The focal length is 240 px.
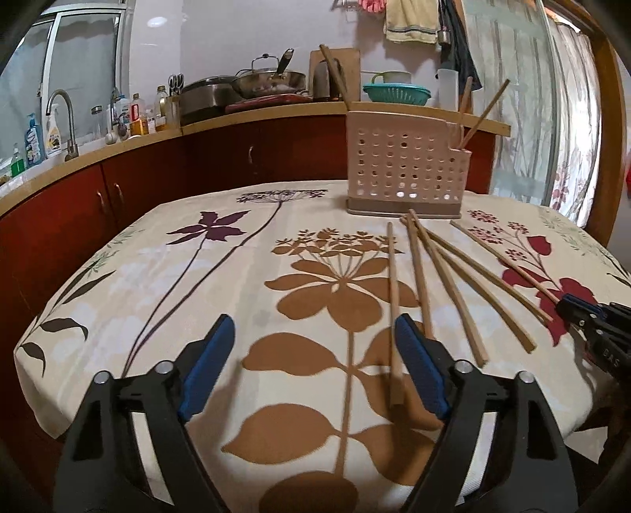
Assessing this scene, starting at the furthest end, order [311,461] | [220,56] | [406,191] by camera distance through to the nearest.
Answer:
[220,56], [406,191], [311,461]

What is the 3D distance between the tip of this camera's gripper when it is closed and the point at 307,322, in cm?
4.3

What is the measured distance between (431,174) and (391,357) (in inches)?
10.33

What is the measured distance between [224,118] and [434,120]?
707 mm

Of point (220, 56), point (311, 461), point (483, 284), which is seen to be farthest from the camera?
point (220, 56)

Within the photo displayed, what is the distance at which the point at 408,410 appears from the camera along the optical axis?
10.7 centimetres

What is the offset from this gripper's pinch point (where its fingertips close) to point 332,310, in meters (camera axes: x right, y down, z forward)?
(0.013, 0.008, 0.051)

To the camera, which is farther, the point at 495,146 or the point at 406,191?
the point at 495,146

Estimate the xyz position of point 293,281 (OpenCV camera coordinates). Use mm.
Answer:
(-19, 24, 215)

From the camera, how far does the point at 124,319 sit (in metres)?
0.17

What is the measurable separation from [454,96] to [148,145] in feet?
3.83

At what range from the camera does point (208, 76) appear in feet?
3.70

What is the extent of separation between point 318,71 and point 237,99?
1.264 ft

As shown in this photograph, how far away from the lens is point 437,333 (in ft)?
0.50

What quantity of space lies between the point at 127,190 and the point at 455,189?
870 mm

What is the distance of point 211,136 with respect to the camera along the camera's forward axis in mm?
755

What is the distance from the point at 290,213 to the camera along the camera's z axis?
0.36 meters

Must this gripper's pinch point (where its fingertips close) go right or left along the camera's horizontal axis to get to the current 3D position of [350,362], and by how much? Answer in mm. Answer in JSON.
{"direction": "right", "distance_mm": 23}

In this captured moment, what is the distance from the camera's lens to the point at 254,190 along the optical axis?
50.0 centimetres

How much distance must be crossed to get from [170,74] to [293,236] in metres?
1.70

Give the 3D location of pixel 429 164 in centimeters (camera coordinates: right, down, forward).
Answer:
(15.6, -12.3, 29.1)

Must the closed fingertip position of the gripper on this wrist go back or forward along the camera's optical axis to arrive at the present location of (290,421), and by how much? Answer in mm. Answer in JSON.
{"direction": "back", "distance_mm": 23}

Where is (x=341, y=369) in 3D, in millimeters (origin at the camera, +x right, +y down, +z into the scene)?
(16, 70, 137)

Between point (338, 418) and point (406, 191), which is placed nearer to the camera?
point (338, 418)

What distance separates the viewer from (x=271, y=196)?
1.423ft

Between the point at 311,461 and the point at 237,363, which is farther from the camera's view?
the point at 237,363

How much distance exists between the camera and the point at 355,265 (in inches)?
9.22
